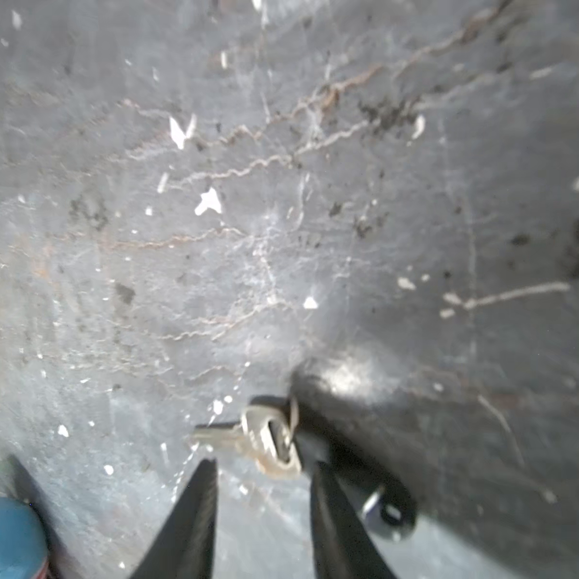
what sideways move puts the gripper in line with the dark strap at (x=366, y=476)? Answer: 3.2 cm to the right.
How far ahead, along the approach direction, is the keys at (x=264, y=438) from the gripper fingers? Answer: 1.9 cm.
